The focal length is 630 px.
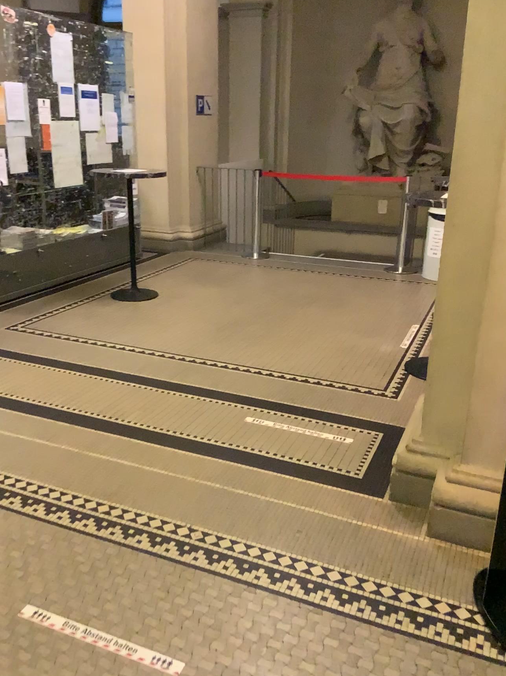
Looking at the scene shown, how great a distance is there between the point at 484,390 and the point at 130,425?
179 cm

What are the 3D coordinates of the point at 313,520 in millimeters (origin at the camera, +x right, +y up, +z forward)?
(242, -729, 2547)

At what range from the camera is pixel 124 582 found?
2.19 m

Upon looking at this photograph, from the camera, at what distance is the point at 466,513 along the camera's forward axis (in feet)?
7.84

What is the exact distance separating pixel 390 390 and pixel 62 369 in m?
2.05

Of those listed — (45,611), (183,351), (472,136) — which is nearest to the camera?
(45,611)

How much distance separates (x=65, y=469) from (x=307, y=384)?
1573mm

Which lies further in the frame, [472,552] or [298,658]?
[472,552]

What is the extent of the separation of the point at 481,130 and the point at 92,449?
2.20 m

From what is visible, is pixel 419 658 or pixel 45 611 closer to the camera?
pixel 419 658

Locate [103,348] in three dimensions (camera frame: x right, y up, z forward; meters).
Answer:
(-1.03, -0.07, 4.35)

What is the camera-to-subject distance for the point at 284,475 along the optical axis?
9.37 ft

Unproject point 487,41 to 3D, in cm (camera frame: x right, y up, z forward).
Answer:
(80, 101, 213)

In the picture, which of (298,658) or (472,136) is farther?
(472,136)

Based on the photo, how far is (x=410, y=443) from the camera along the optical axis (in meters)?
2.71

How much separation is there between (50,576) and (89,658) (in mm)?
412

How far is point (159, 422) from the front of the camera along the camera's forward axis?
3328 mm

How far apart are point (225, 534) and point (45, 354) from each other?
2.30m

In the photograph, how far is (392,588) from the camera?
218cm

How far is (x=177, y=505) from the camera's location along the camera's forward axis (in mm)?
2630

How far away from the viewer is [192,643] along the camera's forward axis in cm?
194

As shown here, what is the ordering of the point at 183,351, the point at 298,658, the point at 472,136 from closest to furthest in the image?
the point at 298,658
the point at 472,136
the point at 183,351

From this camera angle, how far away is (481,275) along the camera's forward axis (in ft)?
7.71
